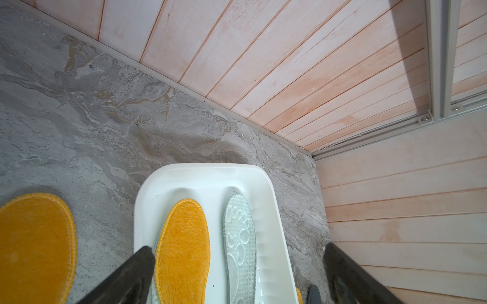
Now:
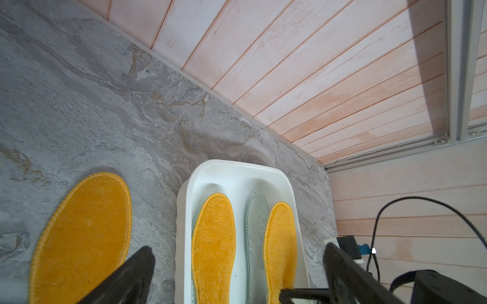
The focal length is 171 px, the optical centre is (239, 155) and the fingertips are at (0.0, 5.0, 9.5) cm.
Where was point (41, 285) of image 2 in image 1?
out of view
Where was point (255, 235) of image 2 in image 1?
[234, 237]
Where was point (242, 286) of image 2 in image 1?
[220, 295]
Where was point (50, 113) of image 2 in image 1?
out of view
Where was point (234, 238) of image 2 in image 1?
[208, 246]
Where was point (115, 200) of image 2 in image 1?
[51, 224]
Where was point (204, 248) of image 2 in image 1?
[171, 263]
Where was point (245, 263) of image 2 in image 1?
[223, 270]
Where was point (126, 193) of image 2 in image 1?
[66, 214]
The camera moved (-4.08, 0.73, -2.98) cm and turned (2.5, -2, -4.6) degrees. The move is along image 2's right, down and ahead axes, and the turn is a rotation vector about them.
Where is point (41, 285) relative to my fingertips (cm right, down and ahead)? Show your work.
In image 1: out of view, so can't triangulate
Depth by eye ~ 15.9 cm
Right of the camera ~ -18.6 cm
Down from the camera ~ 11.5 cm
Offset = (right, down, depth) - fingertips = (-18.6, 11.5, 15.9) - (0.0, 5.0, 9.5) = (-18.6, 6.5, 6.4) cm
Between the fingers? no
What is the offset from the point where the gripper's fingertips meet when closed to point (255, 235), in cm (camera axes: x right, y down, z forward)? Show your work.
In image 1: (234, 237)
Lens distortion: small
Corrected for the turn = (234, 237) rotated by (-2.5, 2, 4.6) degrees = (233, 246)
Disparity in x = 233 - 255 = -22 px
Pixels from centre = 233 - 239 = -6 px
Depth = (focal length * move right - pixels from centre * move ahead) / disparity = (171 * (-4.08) - (-6) * (-2.98)) / (-22) = (-697.68 - 17.88) / (-22) = -715.56 / (-22) = 32.5 cm
Right of the camera ~ 3.0 cm
Down from the camera ~ 14.3 cm
Offset = (right, down, depth) - fingertips = (3.0, 14.3, 32.5) - (0.0, 5.0, 9.5) = (3.0, 9.3, 23.0) cm
Between the fingers? no
